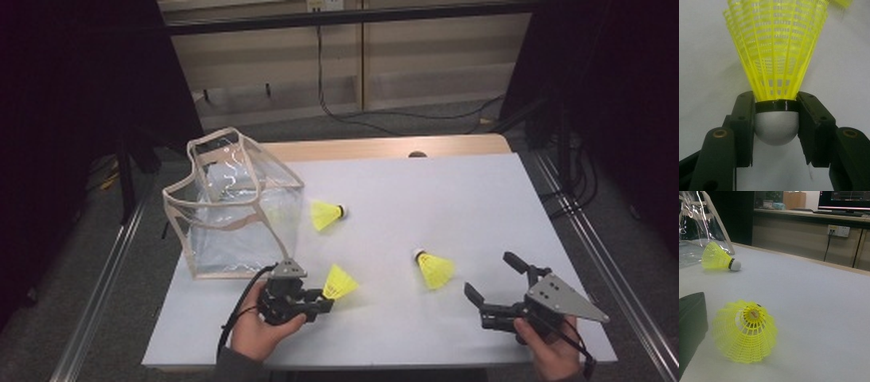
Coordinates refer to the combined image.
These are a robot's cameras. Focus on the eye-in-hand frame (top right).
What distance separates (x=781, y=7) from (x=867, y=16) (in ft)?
0.78

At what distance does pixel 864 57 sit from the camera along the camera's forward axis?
0.687ft

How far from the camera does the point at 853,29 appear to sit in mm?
230

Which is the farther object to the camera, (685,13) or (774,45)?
(685,13)

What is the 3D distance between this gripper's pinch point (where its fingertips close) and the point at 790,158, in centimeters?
4.2

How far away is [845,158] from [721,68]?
0.362 ft

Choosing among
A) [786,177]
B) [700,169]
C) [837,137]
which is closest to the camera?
[700,169]

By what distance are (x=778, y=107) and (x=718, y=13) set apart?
0.439ft

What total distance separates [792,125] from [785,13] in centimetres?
5.0

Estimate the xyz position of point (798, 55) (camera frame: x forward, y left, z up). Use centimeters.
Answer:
(8.1, -1.1, 1.9)

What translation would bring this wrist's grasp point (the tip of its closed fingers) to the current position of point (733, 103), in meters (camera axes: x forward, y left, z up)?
(0.015, 0.031, 0.000)

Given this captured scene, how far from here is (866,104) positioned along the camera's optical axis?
0.18 metres

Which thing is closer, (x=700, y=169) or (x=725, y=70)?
(x=700, y=169)

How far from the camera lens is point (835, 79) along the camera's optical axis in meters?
0.18

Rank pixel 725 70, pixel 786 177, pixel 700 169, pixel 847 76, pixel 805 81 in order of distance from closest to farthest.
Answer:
pixel 700 169, pixel 786 177, pixel 725 70, pixel 805 81, pixel 847 76

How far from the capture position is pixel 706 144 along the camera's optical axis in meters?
0.06

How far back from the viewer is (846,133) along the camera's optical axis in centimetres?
7.2

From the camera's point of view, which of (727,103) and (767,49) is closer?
(767,49)

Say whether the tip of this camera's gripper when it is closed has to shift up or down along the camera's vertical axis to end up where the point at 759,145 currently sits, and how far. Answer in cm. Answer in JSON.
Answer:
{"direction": "down", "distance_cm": 2.9}

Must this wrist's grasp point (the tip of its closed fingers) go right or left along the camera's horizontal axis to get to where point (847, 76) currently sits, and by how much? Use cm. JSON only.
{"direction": "right", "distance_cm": 7.5}

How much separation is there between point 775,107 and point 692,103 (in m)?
0.07

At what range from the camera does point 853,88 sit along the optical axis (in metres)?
0.18

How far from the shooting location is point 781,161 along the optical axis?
122 millimetres

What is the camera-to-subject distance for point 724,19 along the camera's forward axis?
0.16 m

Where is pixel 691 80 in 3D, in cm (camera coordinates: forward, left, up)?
(12.5, 6.3, 1.2)

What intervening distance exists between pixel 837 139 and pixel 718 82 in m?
0.10

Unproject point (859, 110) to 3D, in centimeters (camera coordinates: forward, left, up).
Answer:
(16.9, -7.9, -1.5)
